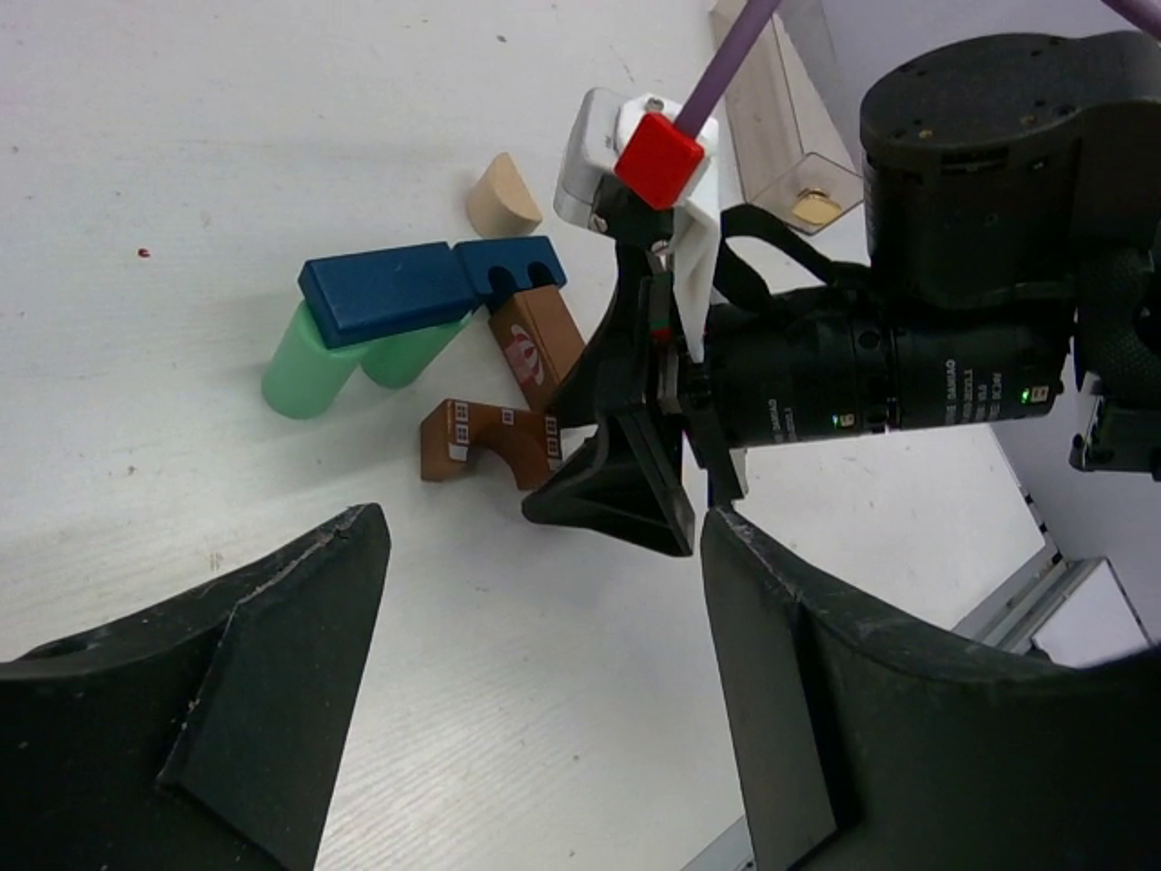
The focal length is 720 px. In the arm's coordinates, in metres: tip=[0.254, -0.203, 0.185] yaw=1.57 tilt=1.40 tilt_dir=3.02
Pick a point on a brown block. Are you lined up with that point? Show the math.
Brown block: pixel (521, 436)
Where the gripper would land, going straight down: (312, 652)
Error right in the picture ≈ 0.073 m
Error up in the picture ≈ 0.102 m
Picture right, in the arm's axes = (cos(yaw), sin(yaw)) = (cos(1.57), sin(1.57)) = (0.001, 1.000)
Picture up, in the arm's axes = (-sin(yaw), cos(yaw)) = (-1.000, 0.001)
Move = error right * picture right + error up * picture up = 0.073 * (0.001, 1.000) + 0.102 * (-1.000, 0.001) = (-0.102, 0.073) m
Target = tip + move = (0.254, -0.203) + (-0.102, 0.073) = (0.152, -0.130) m
Length of the move = sqrt((-0.102)^2 + 0.073^2) = 0.125 m
Lined up (within 0.02 m)? 0.125 >= 0.02, so no
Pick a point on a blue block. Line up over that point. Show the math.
Blue block: pixel (392, 291)
Where the gripper would land, going straight down: (312, 652)
Error right in the picture ≈ -0.012 m (measured parallel to the ground, though from here the point appears right of the landing spot)
Error up in the picture ≈ 0.116 m
Picture right, in the arm's axes = (cos(yaw), sin(yaw)) = (cos(1.57), sin(1.57)) = (0.001, 1.000)
Picture up, in the arm's axes = (-sin(yaw), cos(yaw)) = (-1.000, 0.001)
Move = error right * picture right + error up * picture up = -0.012 * (0.001, 1.000) + 0.116 * (-1.000, 0.001) = (-0.116, -0.012) m
Target = tip + move = (0.254, -0.203) + (-0.116, -0.012) = (0.138, -0.215) m
Length of the move = sqrt((-0.116)^2 + (-0.012)^2) = 0.117 m
Already lined up (within 0.02 m)? 0.117 >= 0.02, so no
